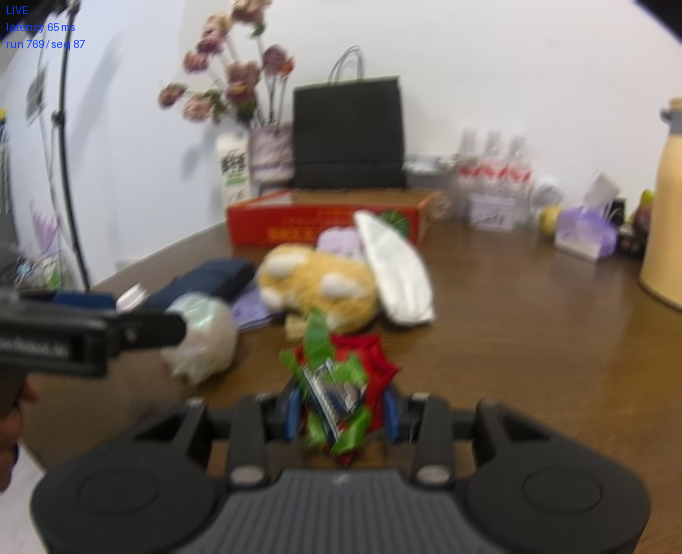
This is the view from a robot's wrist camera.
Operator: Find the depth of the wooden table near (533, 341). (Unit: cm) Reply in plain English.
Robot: The depth is 23.4 centimetres.
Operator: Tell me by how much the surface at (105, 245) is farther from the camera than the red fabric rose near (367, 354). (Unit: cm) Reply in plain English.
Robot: Just about 100.6 centimetres.
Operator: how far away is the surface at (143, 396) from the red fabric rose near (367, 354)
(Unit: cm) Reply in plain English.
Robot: The distance is about 17.6 centimetres.
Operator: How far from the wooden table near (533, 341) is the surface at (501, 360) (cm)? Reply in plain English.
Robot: I'd say 4.7 centimetres.
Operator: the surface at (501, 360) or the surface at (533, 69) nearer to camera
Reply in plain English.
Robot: The nearer one is the surface at (501, 360).
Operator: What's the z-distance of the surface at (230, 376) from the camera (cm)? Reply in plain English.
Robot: I'd estimate 21.6 centimetres.
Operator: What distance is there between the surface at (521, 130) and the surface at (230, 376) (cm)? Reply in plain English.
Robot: I get 78.6 centimetres.
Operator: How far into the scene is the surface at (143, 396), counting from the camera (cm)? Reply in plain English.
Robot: 19.4 centimetres or so.
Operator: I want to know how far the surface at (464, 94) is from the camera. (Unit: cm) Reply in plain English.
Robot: Approximately 58.8 centimetres.
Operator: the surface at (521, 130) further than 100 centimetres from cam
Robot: no
